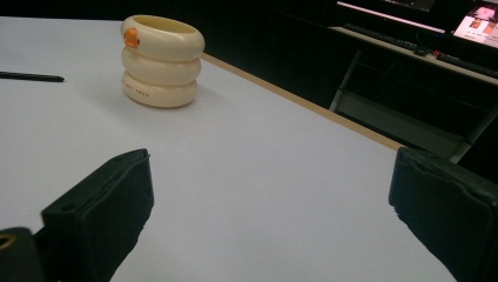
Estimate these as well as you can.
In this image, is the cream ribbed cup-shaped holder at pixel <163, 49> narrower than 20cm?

yes

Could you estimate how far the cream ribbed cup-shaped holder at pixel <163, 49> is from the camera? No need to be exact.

roughly 12in

